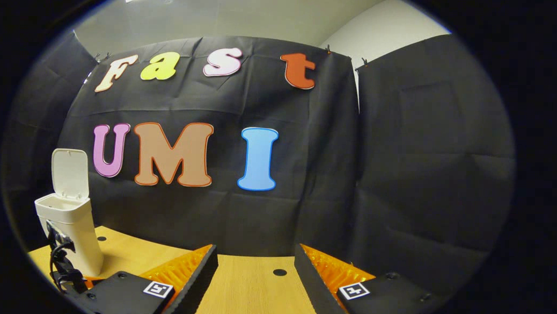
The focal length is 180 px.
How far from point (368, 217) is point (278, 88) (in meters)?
0.792

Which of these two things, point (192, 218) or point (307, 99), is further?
point (307, 99)

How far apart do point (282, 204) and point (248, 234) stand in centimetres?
21.4

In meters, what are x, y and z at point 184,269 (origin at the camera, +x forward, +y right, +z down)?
(0.077, -0.058, 0.079)

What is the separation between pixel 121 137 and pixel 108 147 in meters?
0.096

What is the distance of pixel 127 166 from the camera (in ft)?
1.909

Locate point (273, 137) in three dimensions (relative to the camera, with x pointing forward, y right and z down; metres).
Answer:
(0.737, -0.019, -0.092)

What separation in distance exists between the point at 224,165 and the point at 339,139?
1.803 feet

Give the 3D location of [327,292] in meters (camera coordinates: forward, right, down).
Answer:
(0.063, 0.029, 0.076)

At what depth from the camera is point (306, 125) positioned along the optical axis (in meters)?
0.792

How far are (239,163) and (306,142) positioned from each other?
0.304 metres

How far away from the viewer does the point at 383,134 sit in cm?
76.6

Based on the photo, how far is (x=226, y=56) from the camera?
2.463 ft

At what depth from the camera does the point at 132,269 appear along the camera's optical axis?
32.6cm

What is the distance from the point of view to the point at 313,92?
84.4 centimetres

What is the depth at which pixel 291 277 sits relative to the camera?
542mm

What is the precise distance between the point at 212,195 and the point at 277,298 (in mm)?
513

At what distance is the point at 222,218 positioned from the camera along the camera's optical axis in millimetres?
664

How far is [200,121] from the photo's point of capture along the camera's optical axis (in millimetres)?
671
